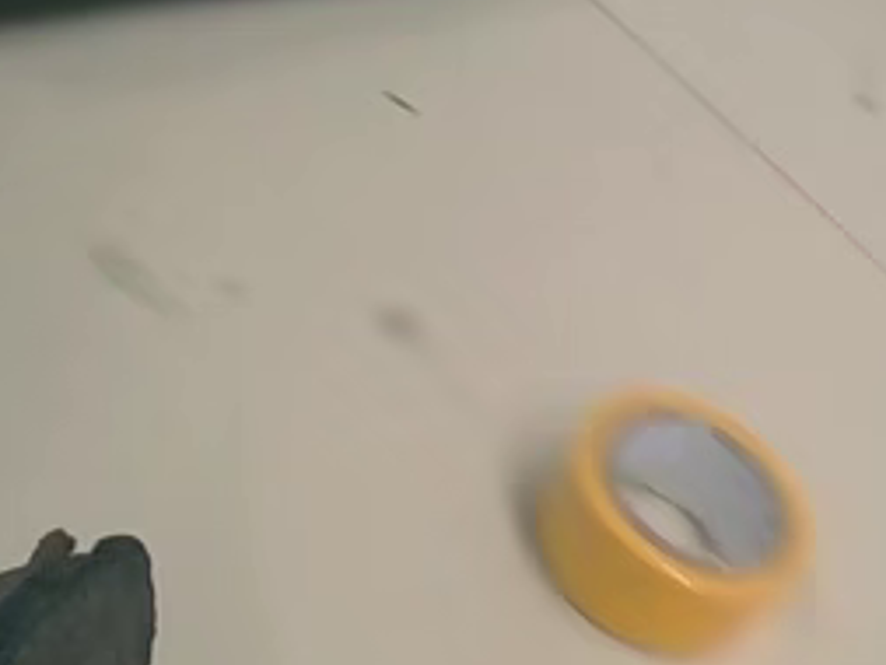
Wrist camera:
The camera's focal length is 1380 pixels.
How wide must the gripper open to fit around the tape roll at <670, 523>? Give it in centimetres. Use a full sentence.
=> The tape roll at <670, 523> has a width of 4.2cm.
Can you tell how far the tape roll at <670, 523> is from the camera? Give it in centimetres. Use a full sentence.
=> The depth of the tape roll at <670, 523> is 24.2cm.
